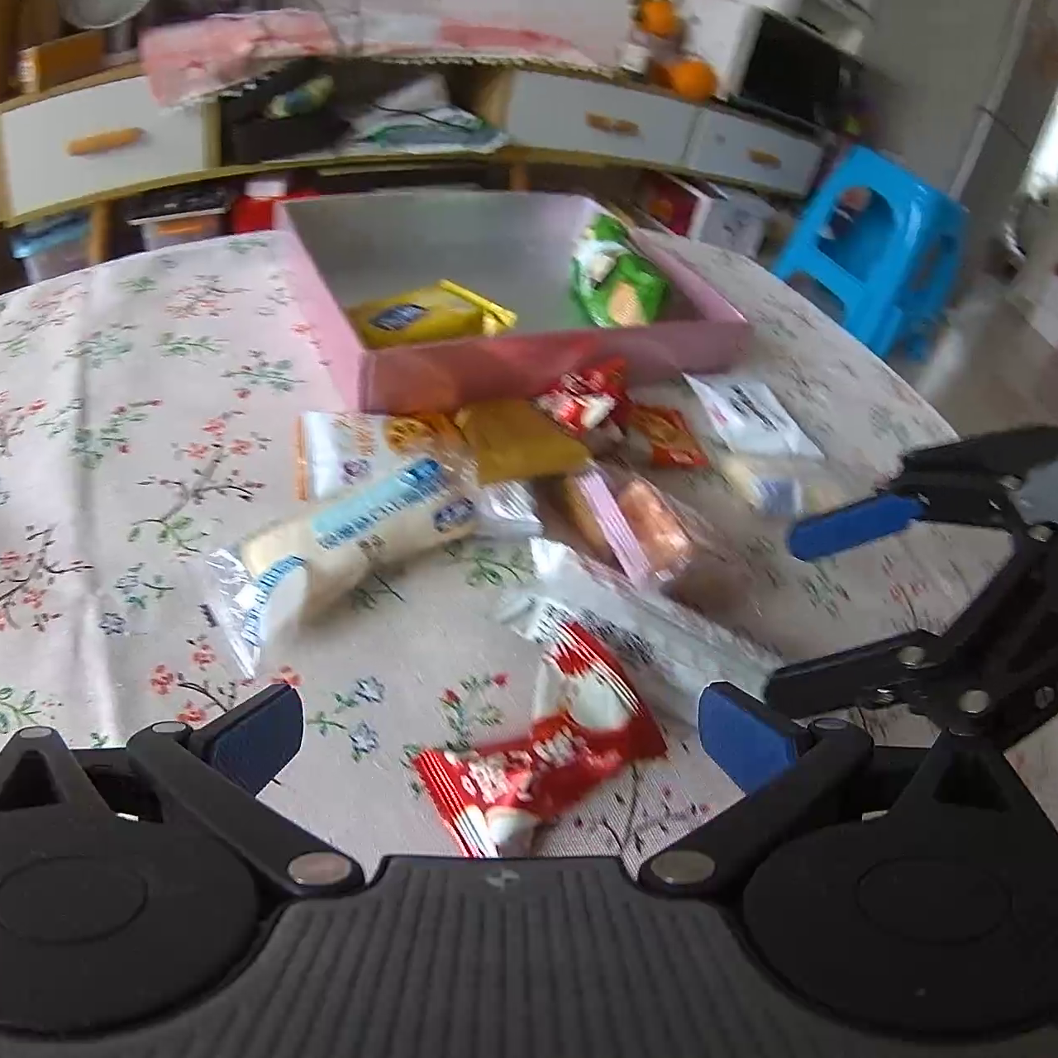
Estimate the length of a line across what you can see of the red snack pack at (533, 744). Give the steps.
Actual size ≈ 7.2 cm
Opposite edges: (439, 813), (626, 678)
Apparent size = √((626 − 439)² + (813 − 678)²) = 231 px
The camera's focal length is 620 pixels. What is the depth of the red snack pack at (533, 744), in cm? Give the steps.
Depth = focal length × actual size / apparent size = 620 × 7.2 / 231 = 19.3 cm
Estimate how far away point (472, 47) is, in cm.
83.4
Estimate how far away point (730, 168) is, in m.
1.229
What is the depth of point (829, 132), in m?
1.198
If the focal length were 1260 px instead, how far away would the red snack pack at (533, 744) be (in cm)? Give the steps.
Depth = focal length × actual size / apparent size = 1260 × 7.2 / 231 = 39.3 cm
